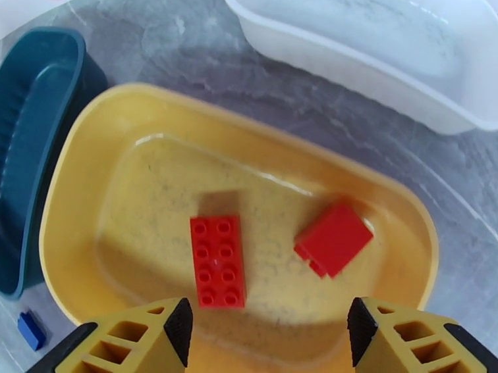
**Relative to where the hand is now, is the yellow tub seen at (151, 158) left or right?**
left

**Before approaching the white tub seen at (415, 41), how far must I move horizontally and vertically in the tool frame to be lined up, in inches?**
right 5.5 in, up 4.0 in

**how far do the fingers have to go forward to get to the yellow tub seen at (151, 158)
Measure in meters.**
0.129 m

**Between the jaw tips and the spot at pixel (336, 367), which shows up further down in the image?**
the spot at pixel (336, 367)

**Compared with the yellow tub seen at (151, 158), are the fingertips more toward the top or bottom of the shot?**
bottom

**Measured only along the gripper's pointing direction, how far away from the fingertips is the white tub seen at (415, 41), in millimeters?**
191 mm

